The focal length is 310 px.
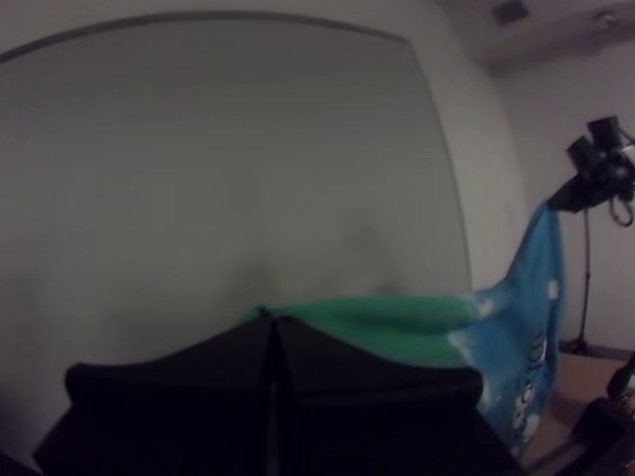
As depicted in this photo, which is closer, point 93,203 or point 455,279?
point 93,203

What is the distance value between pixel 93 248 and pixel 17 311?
27.2 cm

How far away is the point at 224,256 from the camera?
2.375ft

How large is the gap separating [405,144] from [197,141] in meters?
0.737

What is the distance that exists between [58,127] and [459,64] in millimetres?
1847

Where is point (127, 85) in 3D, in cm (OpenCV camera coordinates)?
(-48.0, -41.1, 60.8)

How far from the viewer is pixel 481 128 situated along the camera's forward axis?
1413 millimetres

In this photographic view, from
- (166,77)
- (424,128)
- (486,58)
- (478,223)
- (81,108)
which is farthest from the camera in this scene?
(486,58)

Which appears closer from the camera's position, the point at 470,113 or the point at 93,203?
the point at 93,203

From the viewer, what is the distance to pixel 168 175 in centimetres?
66.1

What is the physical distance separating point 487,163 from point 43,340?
1.930m

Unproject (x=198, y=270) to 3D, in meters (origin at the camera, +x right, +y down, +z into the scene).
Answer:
(-0.284, 0.078, 0.691)

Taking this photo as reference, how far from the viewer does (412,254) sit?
3.460 feet

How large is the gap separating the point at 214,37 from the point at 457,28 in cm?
161.5

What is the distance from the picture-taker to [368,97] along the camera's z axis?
0.991 meters

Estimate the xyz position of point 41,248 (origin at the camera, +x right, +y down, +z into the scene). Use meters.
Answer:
(-0.630, 0.020, 0.486)

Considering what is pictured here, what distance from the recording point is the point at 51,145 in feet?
1.652

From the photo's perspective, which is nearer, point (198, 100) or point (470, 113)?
point (198, 100)

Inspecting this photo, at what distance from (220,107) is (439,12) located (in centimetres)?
162.0

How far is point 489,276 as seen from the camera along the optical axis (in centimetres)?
138.4

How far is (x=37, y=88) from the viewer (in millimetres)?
468

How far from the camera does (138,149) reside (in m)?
0.624

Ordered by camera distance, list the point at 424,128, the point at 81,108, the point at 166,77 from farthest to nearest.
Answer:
the point at 424,128 > the point at 166,77 > the point at 81,108
